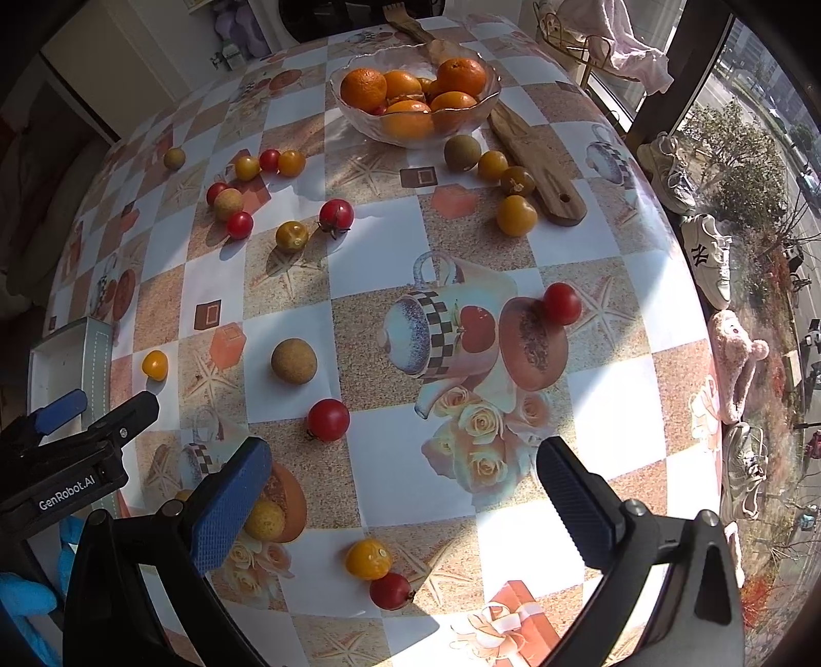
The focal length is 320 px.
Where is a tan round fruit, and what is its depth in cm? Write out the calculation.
Pixel: (295, 357)
Edge pixels: (290, 383), (298, 339)
Size in the image = √((298 - 290)² + (383 - 339)²) = 45 px
True size ≈ 2.4 cm
Distance from the camera = focal length × true size / size in the image = 320 × 2.4 / 45 = 17.1 cm
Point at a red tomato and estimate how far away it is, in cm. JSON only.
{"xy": [563, 304], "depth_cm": 15.1}
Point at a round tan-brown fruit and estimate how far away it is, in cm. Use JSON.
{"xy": [463, 151], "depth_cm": 17.4}
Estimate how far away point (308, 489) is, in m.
0.162
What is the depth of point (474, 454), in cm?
15.7
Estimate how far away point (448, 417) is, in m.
0.163
